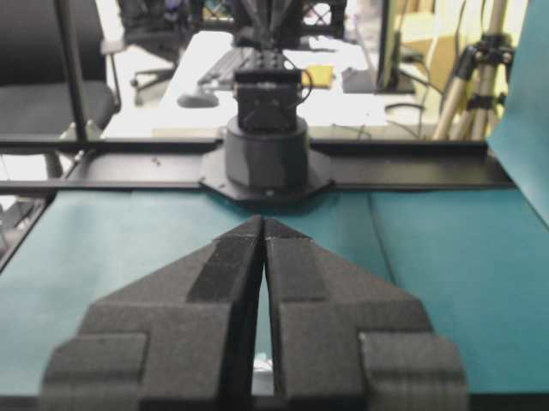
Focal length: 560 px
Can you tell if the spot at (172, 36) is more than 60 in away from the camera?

Yes

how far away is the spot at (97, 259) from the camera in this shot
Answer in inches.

Around 24.8 in

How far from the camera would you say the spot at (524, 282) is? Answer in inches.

Around 22.9 in

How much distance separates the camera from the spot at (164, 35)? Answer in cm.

Around 319.4 cm

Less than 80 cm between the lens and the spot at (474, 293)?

Yes

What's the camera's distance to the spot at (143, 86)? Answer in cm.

Around 312.1 cm

